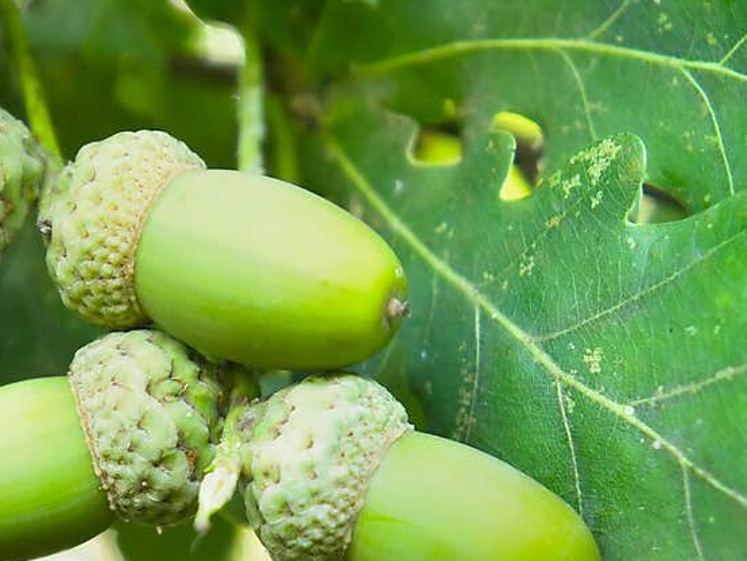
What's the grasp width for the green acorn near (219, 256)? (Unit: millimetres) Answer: 15
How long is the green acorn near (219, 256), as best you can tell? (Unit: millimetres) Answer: 30
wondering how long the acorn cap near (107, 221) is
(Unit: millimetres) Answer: 17
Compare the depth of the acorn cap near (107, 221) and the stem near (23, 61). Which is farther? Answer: stem
